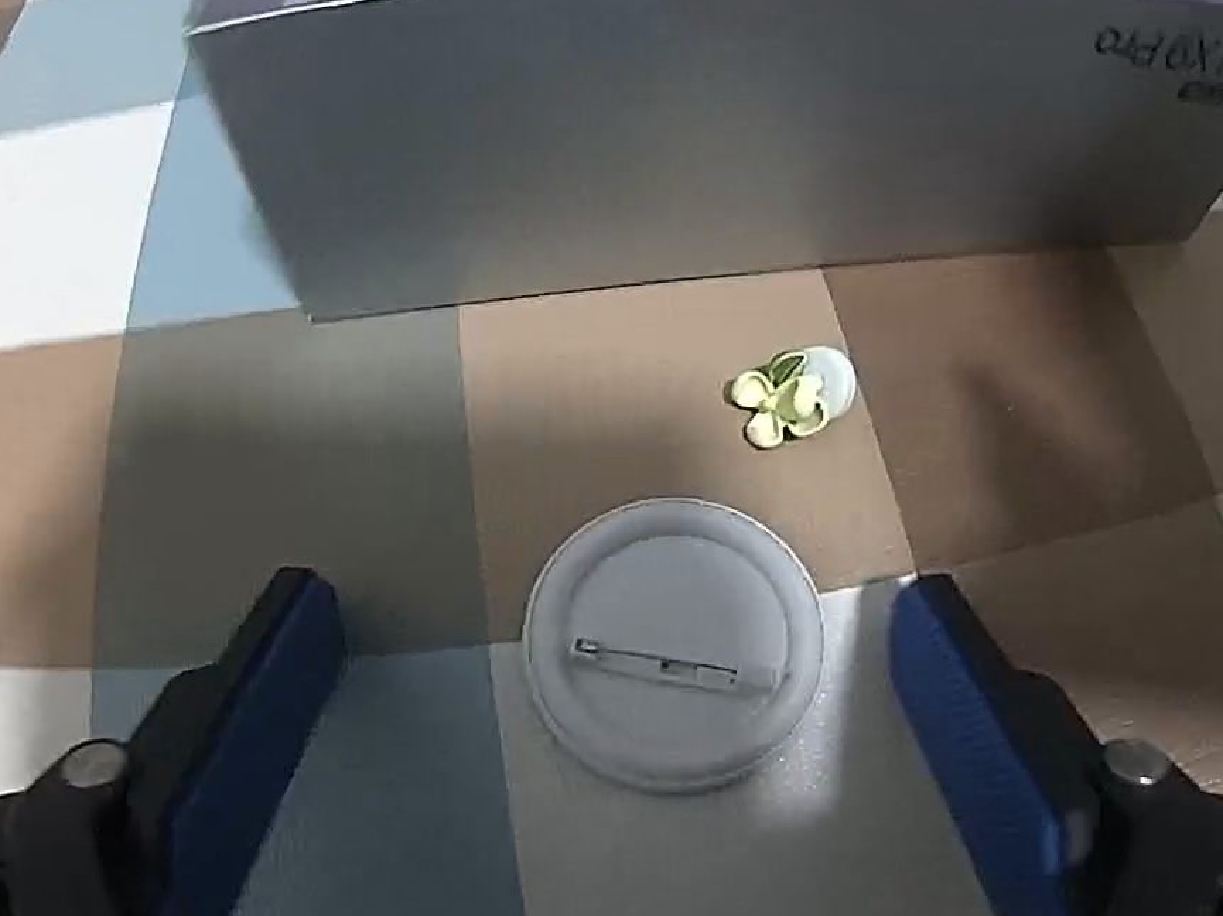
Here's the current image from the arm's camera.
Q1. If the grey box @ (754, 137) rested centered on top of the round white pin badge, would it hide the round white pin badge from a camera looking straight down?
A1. Yes

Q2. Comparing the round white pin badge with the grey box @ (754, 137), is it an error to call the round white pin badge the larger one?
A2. Yes

